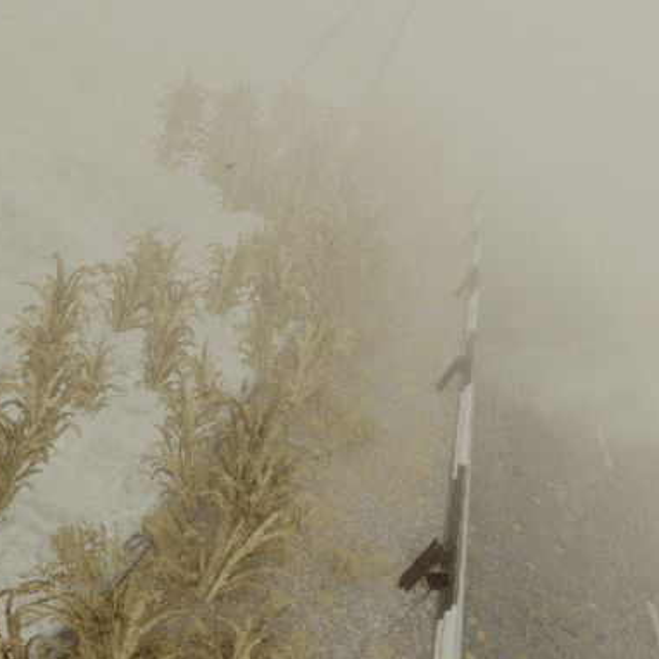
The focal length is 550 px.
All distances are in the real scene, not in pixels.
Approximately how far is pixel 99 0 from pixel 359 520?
2396 cm

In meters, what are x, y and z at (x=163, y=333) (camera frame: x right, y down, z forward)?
(-2.15, 0.10, 7.84)

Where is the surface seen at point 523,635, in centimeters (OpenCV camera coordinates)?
(253, 401, 659)

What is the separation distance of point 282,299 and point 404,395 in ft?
9.46

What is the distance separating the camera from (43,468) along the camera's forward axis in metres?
6.89

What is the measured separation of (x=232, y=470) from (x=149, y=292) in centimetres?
404

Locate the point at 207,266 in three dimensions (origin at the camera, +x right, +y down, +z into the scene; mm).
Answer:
(-2399, -1238, 12109)

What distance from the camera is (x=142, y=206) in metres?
12.9

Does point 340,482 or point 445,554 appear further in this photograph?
point 340,482

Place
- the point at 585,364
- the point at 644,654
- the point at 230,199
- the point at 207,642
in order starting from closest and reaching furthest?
the point at 207,642 < the point at 644,654 < the point at 230,199 < the point at 585,364

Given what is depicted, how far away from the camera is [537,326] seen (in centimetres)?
1641

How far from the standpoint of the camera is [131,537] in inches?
248

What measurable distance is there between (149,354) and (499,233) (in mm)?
18820

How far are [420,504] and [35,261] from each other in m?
7.29

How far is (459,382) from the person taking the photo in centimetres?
1169

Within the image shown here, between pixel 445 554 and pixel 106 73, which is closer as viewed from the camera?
pixel 445 554

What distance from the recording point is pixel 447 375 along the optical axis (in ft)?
35.6

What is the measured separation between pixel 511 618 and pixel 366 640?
218 cm

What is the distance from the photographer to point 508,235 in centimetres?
2439

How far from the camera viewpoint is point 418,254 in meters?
17.3

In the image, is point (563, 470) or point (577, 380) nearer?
point (563, 470)

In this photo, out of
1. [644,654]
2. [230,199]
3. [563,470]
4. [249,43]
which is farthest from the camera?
[249,43]

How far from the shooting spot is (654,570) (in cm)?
888
